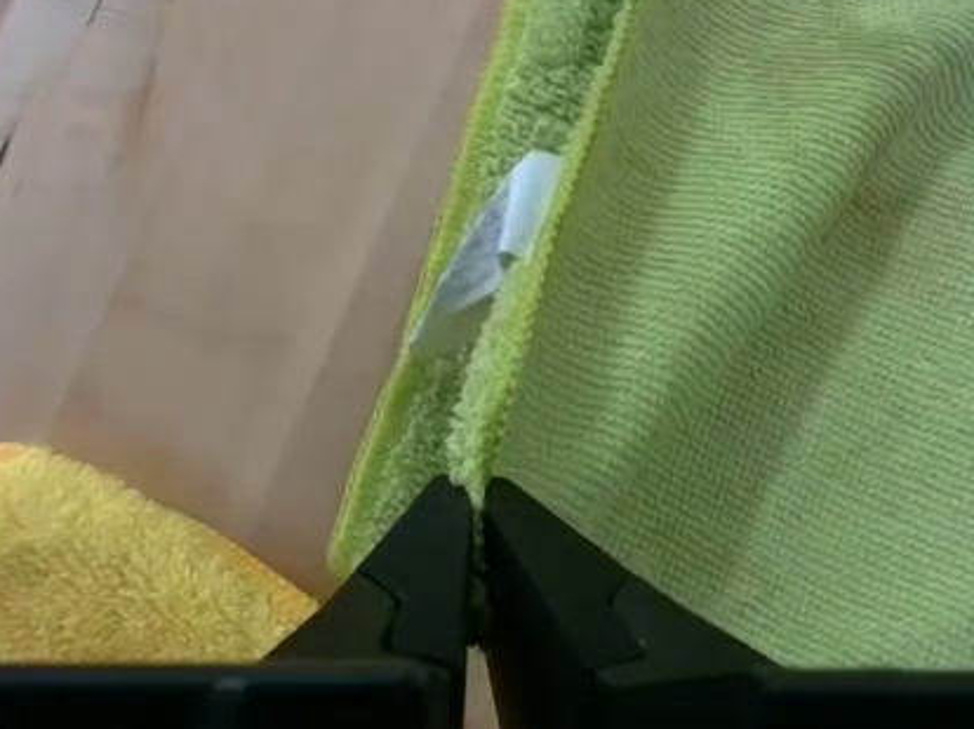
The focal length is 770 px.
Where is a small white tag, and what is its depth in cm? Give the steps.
Pixel: (506, 226)
Endpoints: (429, 354), (553, 155)
Span in the image = √((553 − 429)² + (354 − 155)²) = 234 px
Real span ≈ 4.2 cm
Depth = focal length × real span ÷ span in the image = 770 × 4.2 ÷ 234 = 13.8 cm
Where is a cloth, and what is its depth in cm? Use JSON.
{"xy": [3, 563], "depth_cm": 13.1}
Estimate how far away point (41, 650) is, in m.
0.132
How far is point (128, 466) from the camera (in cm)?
14.7
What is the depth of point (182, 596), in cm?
13.2
